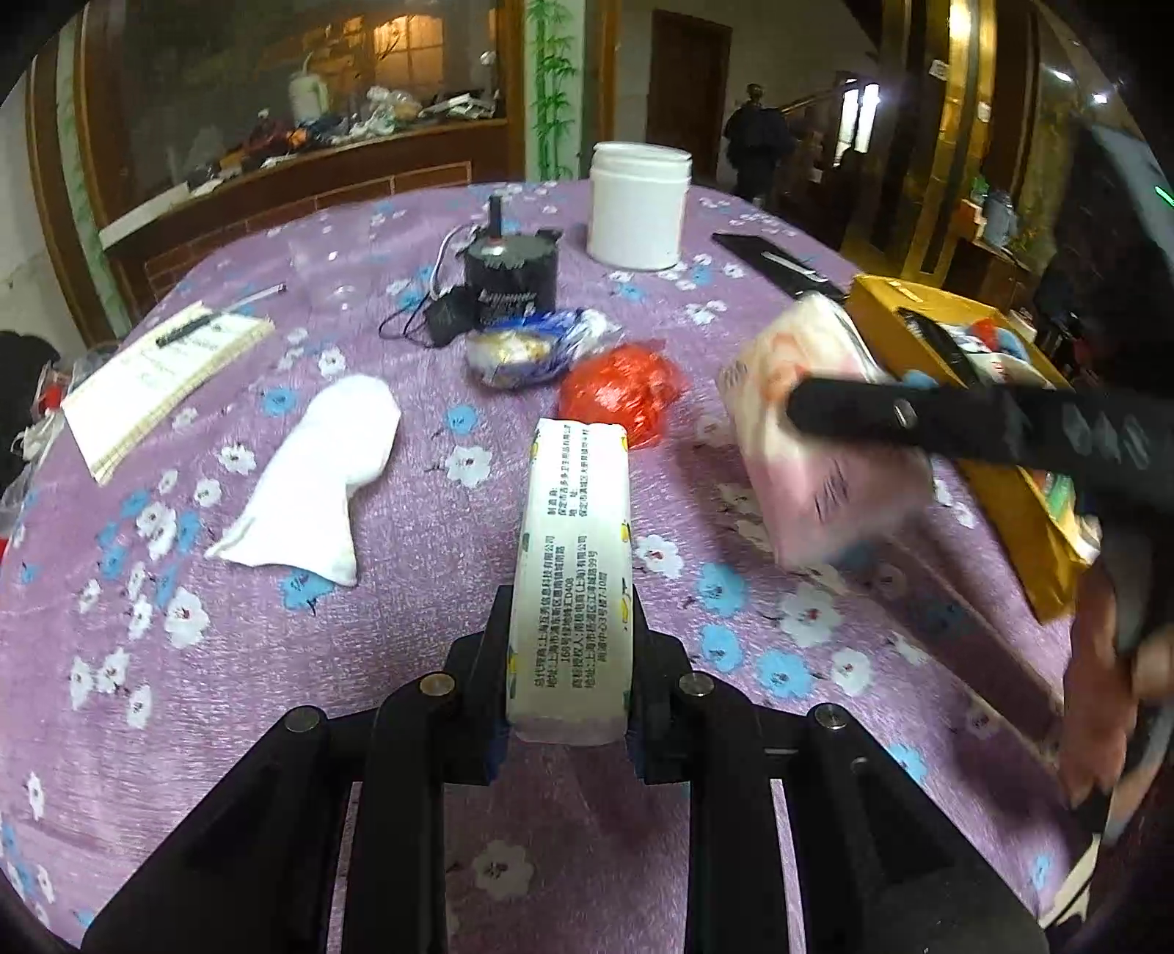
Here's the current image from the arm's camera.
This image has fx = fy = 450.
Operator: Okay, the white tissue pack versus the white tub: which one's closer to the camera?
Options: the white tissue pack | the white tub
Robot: the white tissue pack
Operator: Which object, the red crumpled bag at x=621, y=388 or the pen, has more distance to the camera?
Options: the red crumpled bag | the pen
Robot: the pen
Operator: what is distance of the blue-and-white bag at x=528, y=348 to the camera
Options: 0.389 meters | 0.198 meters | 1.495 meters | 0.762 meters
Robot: 0.198 meters
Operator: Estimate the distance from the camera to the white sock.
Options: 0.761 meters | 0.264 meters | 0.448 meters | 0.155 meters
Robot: 0.155 meters
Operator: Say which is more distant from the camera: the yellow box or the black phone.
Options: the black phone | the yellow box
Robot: the black phone
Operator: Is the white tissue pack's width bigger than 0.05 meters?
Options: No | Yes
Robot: No
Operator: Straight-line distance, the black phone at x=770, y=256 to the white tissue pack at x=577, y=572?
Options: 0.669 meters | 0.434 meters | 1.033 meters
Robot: 0.434 meters
